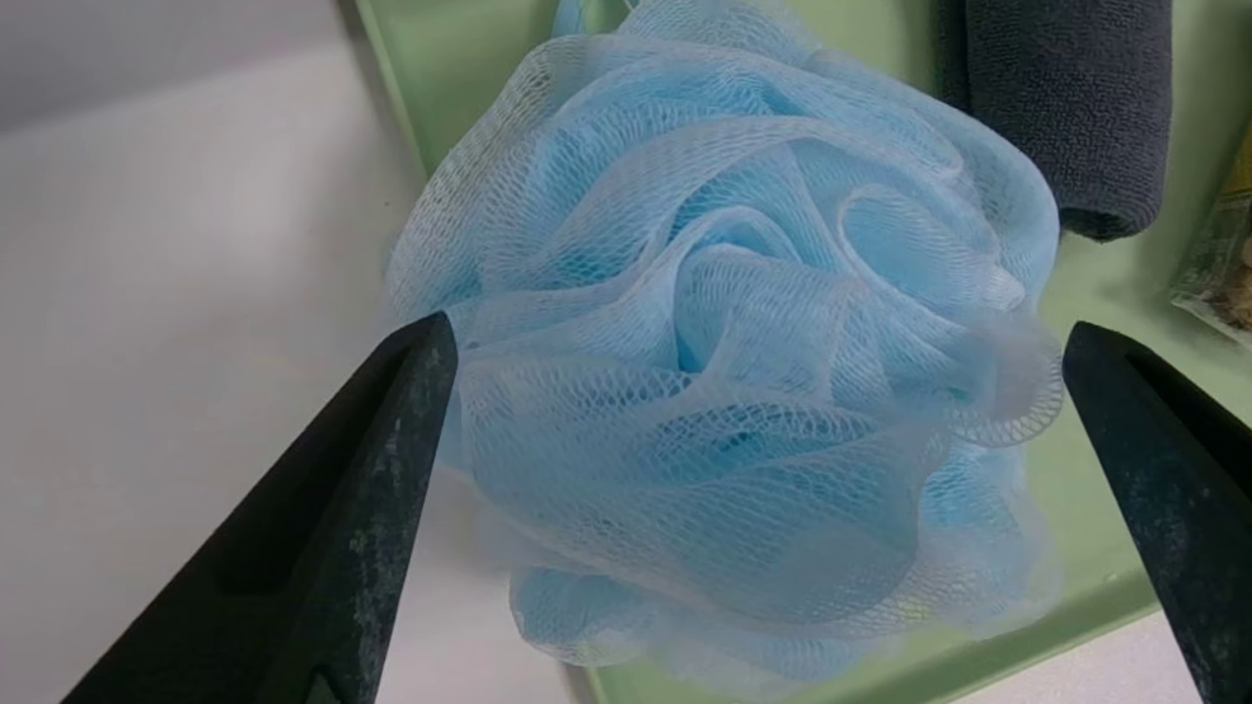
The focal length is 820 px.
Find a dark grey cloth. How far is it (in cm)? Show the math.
Location: (1054, 48)
Edges: (941, 73), (1171, 73)
Span in pixels = 1171 − 941 = 230 px
Actual span ≈ 6.3 cm
Depth = focal length × actual span ÷ span in pixels = 820 × 6.3 ÷ 230 = 22.5 cm
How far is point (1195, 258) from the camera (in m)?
0.25
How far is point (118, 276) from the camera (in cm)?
20.9
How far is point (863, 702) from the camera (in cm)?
23.7
